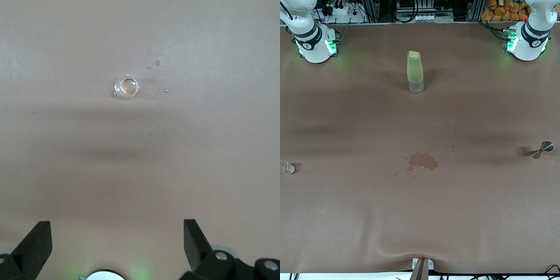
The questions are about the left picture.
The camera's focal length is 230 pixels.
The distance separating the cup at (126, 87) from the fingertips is 42.9 centimetres.
